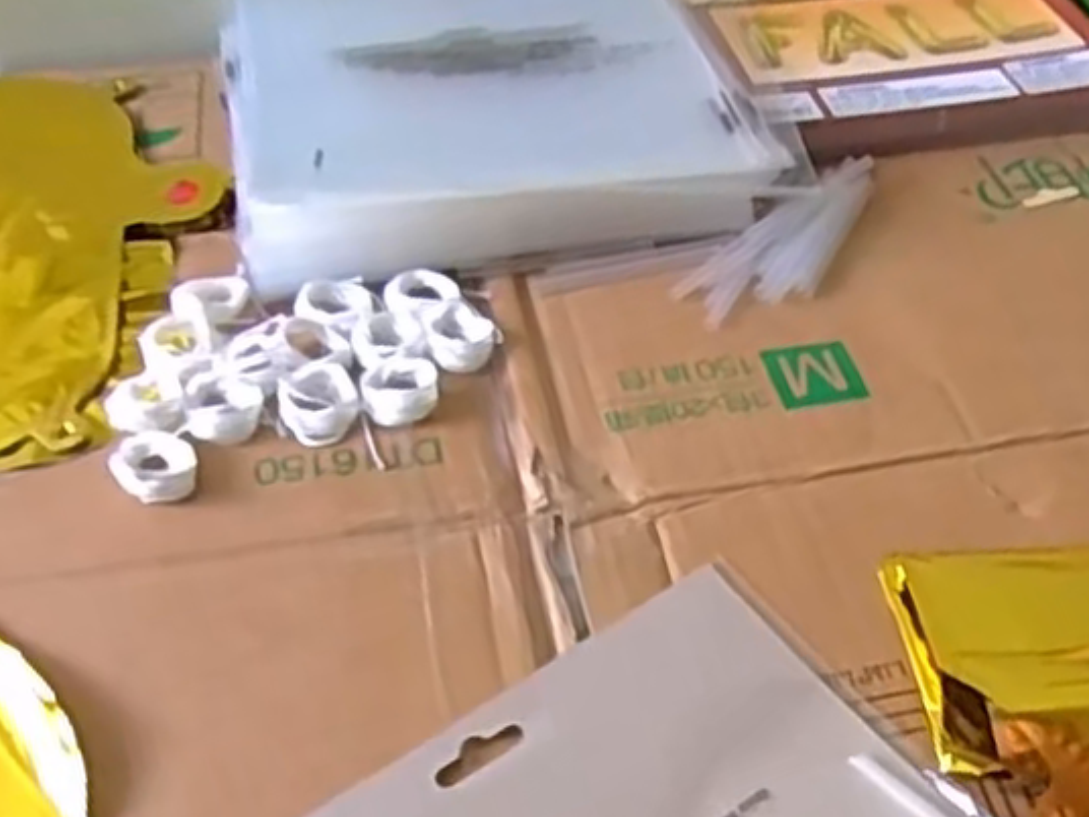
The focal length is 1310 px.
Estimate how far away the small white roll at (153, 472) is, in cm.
43.9
